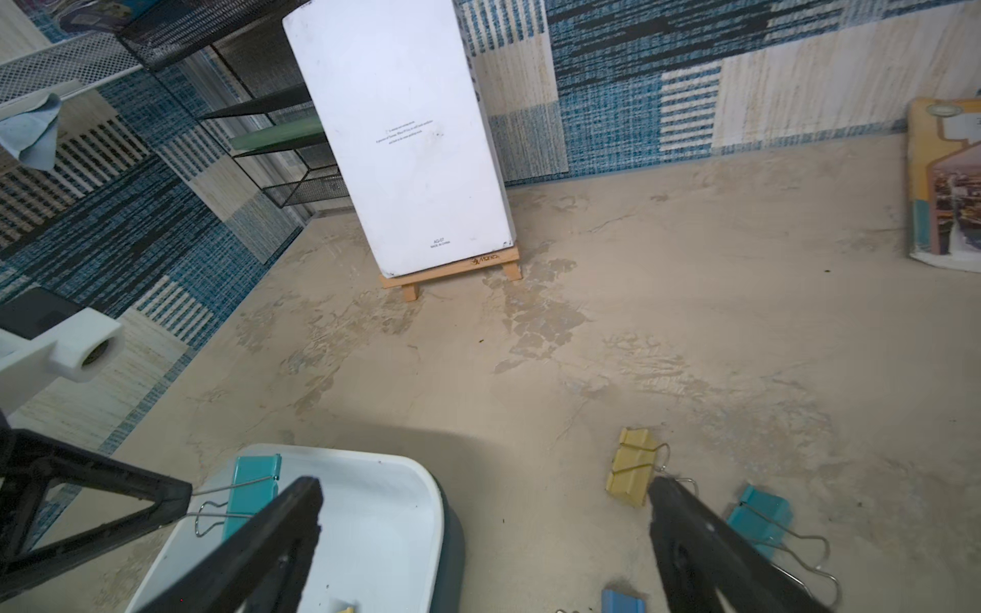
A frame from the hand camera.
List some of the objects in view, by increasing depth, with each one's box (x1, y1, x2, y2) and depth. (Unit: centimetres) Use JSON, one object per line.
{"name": "white plastic tray", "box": [126, 444, 444, 613], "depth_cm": 29.0}
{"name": "white box", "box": [283, 0, 515, 277], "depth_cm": 35.7}
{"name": "wooden stand", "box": [381, 245, 522, 302], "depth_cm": 42.4}
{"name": "green folder", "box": [230, 115, 324, 151], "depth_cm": 51.2}

